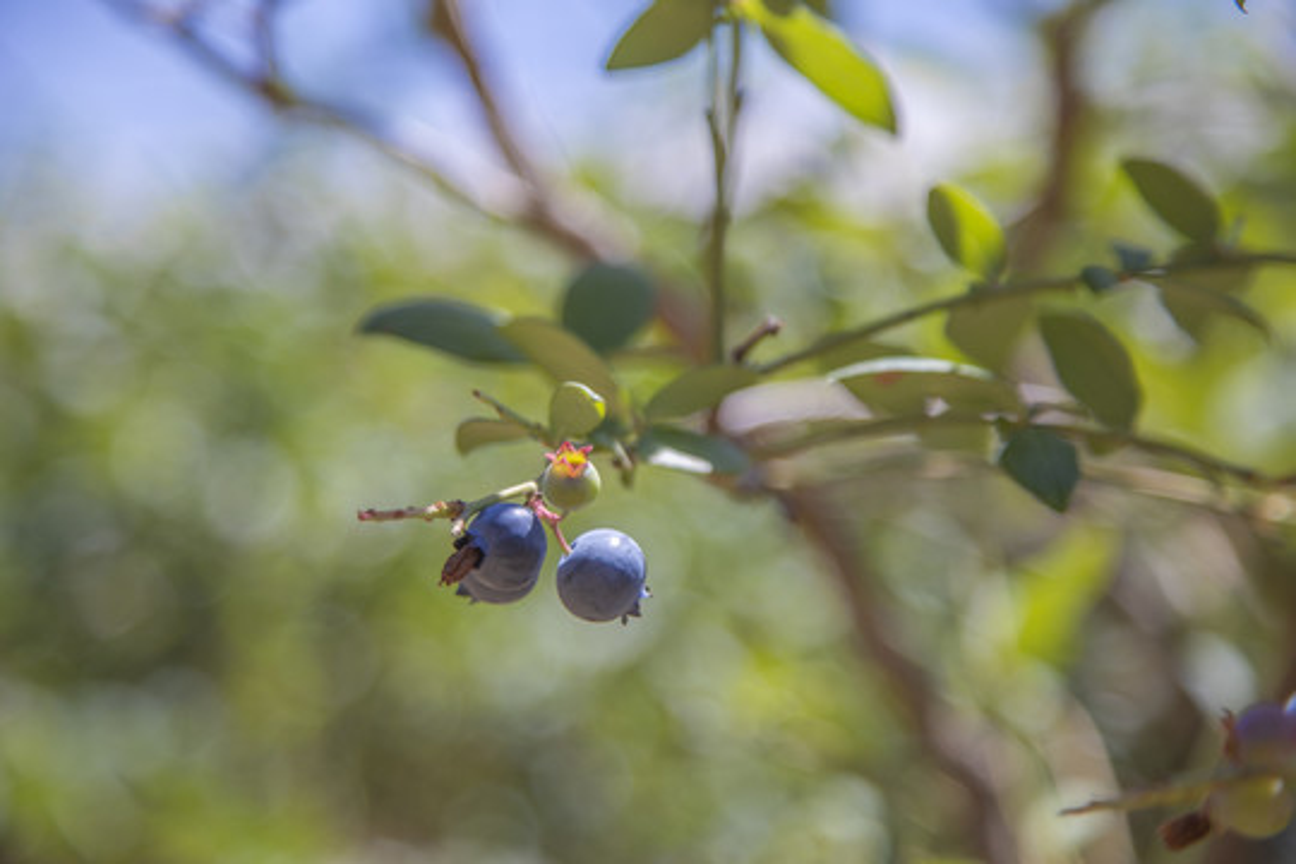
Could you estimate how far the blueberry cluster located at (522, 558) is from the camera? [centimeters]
22.7 centimeters
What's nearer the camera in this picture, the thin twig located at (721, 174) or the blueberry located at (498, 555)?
the blueberry
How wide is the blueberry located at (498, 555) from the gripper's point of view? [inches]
0.5 inches
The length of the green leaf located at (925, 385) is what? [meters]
0.028 meters
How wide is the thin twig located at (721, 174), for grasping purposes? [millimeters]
3 millimeters
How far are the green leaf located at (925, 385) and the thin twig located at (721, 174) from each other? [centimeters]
4.4 centimeters
